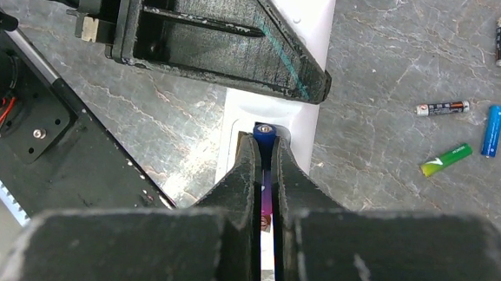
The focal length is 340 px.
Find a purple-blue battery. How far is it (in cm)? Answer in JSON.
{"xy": [496, 117], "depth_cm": 27.6}
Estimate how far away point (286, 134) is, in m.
0.152
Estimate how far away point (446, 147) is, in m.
0.288
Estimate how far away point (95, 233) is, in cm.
3.3
